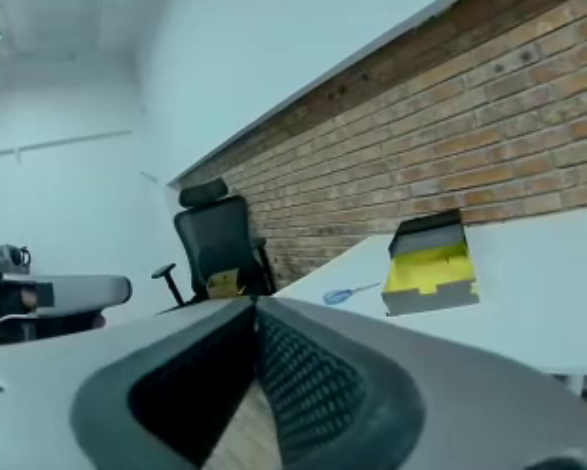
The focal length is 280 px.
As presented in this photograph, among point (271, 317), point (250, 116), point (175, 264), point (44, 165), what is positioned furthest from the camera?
point (44, 165)

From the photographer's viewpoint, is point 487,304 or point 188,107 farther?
point 188,107

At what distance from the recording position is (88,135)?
2386 mm

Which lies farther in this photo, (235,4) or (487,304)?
(235,4)

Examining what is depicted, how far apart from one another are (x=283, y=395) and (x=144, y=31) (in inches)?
127.75

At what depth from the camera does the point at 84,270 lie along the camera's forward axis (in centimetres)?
240.7

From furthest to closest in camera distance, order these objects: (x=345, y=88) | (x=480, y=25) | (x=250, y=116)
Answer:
1. (x=250, y=116)
2. (x=345, y=88)
3. (x=480, y=25)

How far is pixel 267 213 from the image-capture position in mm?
1796

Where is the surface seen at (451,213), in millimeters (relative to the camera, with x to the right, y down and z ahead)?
(502, -50, 872)

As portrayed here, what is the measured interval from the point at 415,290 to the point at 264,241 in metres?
1.107

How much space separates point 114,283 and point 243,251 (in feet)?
5.490

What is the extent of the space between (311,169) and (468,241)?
0.789m

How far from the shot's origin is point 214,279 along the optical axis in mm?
1822

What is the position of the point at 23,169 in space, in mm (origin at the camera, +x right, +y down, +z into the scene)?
(-2588, -466, 2023)

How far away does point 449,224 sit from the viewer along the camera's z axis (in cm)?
82.0

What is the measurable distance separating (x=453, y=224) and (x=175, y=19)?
221.4cm

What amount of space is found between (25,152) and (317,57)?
2.922 meters

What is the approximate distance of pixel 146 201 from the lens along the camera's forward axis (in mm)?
2795

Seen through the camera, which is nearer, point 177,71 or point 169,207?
point 177,71

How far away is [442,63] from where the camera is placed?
759mm

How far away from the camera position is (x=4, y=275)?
0.547 feet

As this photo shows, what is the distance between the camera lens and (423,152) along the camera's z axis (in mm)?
941

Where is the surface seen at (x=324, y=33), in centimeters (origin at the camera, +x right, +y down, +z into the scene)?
(13.2, -71.3, 86.0)
